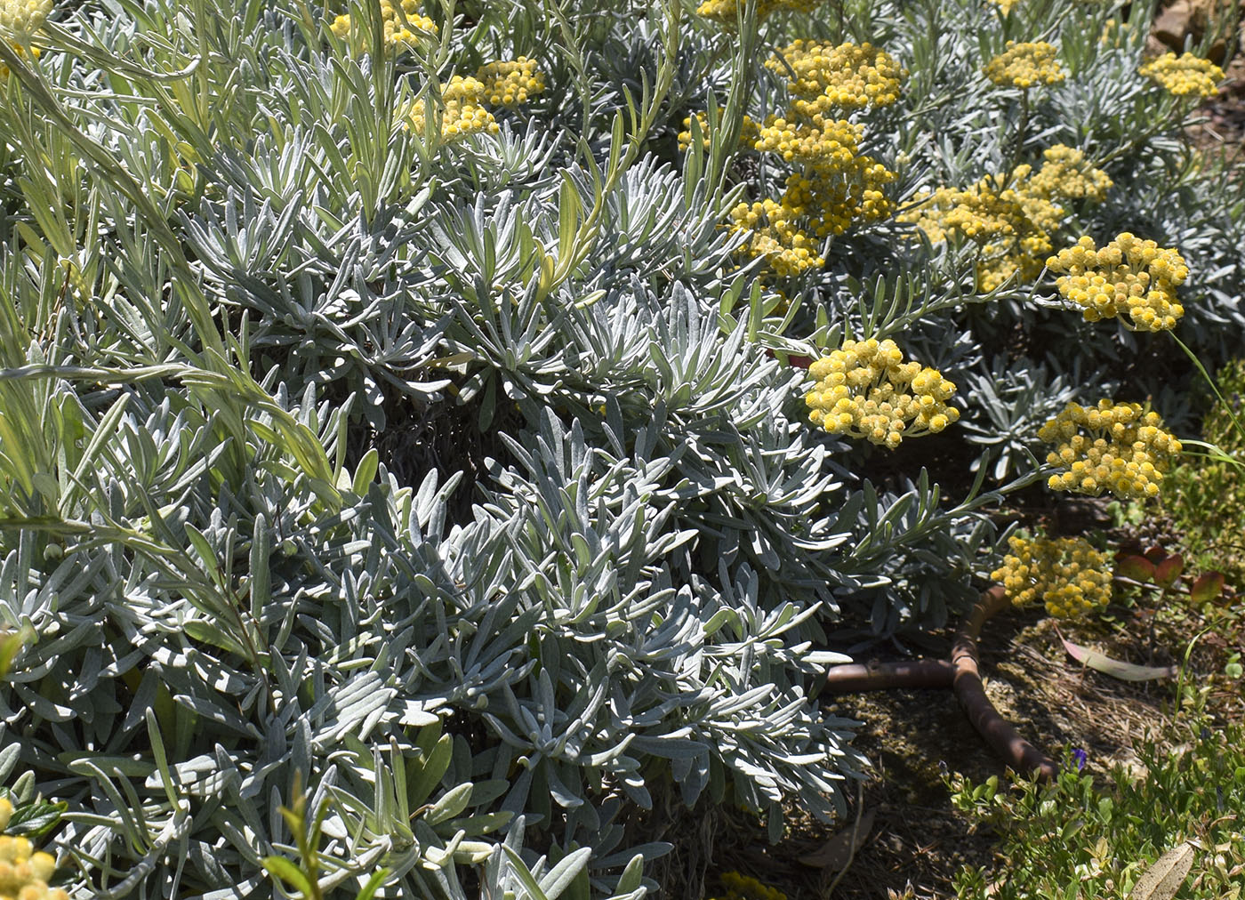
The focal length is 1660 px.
The camera sees the point at (903, 505) at a depth of 67.8 cm.
In the comparison between the reddish leaf seen at (1116, 665) and the point at (335, 234), the closer to the camera is the point at (335, 234).
From where the picture was taken, the point at (640, 60) is about 83.5 cm away.
